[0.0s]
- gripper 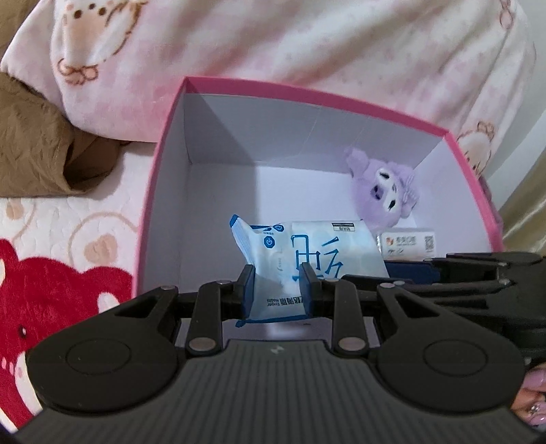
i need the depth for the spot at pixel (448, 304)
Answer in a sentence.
It's 0.089 metres away.
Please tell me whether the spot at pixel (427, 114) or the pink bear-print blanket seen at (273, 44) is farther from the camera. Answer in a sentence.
That would be the spot at pixel (427, 114).
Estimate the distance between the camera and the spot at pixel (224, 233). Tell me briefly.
About 0.232 metres.
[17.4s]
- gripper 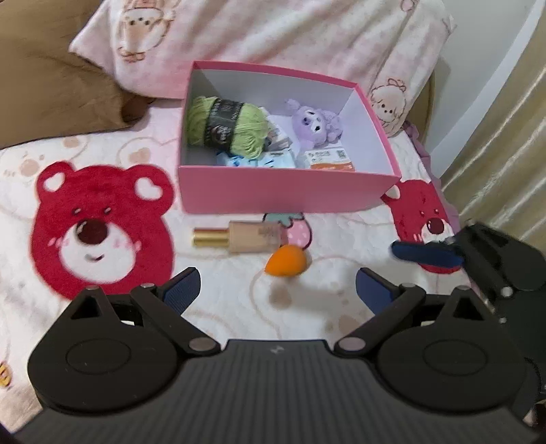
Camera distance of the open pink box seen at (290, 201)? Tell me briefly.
Roughly 0.335 metres.
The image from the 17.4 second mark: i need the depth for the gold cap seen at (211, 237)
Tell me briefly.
Somewhere near 0.305 metres.
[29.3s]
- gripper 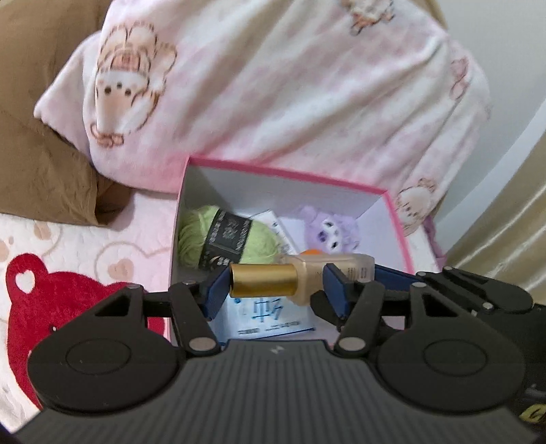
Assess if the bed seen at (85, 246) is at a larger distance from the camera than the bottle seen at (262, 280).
yes
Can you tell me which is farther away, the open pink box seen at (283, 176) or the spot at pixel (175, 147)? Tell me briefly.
Probably the open pink box seen at (283, 176).
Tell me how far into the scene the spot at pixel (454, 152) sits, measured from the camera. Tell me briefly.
Close to 0.354 metres.
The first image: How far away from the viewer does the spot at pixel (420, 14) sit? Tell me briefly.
Approximately 0.167 metres.
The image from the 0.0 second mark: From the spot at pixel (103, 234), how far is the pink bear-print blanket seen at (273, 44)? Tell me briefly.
Estimated: 0.229 metres.
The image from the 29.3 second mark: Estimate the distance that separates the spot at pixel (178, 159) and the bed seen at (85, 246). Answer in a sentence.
I get 0.172 metres.
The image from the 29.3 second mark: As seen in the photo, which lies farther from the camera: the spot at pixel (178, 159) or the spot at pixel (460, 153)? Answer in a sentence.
The spot at pixel (460, 153), it's more distant.
